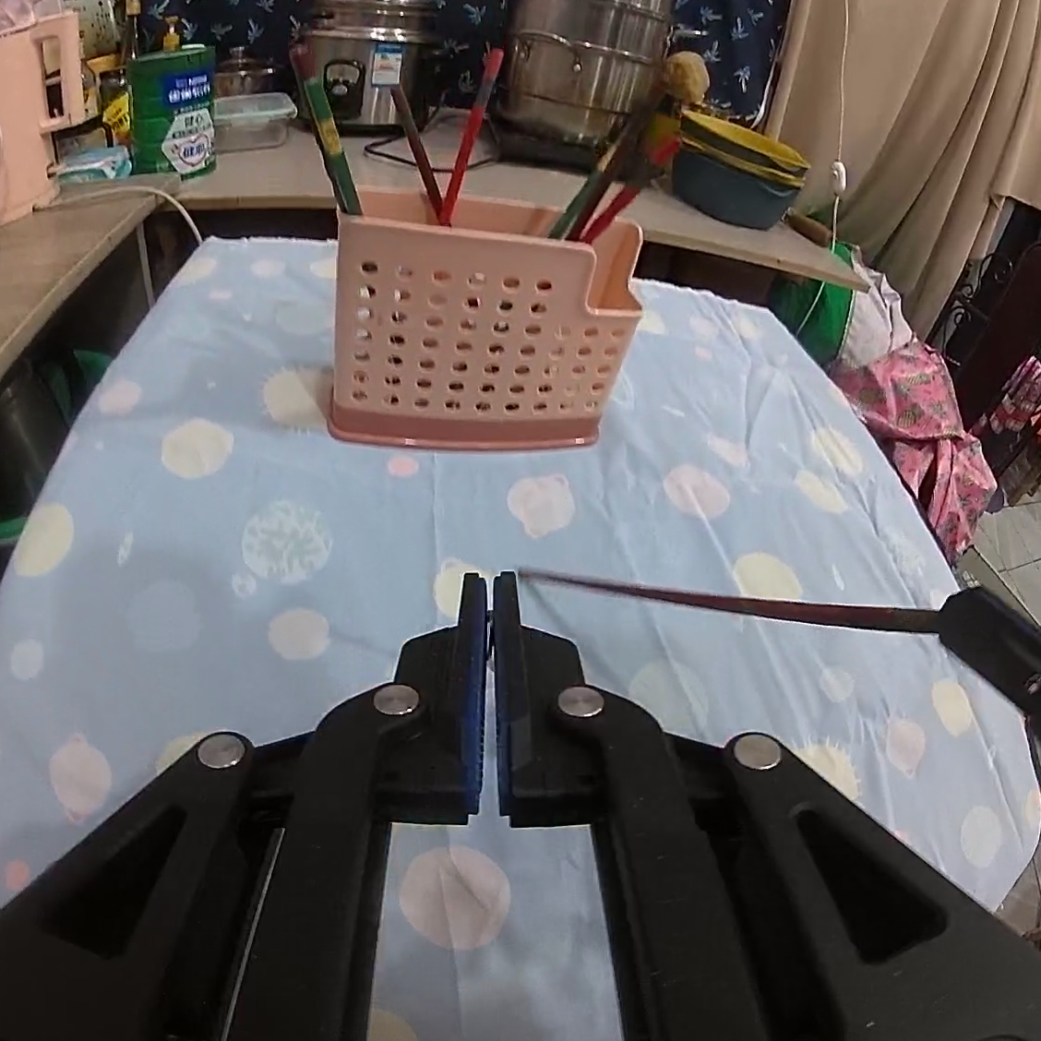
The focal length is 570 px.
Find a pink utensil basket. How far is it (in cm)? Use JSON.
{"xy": [475, 334], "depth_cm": 31.1}
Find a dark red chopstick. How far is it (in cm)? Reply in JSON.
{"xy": [496, 55], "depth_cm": 27.4}
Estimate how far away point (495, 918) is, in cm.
17.0
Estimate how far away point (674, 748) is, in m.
0.068
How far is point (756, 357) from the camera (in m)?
0.541
